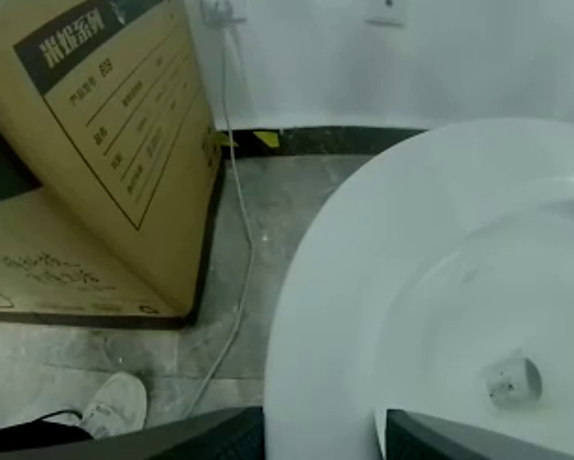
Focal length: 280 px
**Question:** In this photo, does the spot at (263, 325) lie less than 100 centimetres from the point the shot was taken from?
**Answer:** Yes

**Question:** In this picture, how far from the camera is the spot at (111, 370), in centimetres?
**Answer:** It's roughly 49.1 centimetres from the lens.

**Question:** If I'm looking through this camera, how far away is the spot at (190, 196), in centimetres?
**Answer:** Close to 53.8 centimetres.

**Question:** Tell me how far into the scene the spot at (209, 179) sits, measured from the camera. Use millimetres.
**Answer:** 650 millimetres from the camera.

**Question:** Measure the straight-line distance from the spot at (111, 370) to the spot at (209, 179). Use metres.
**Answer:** The distance is about 0.453 metres.

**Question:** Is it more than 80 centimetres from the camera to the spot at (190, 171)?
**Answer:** No

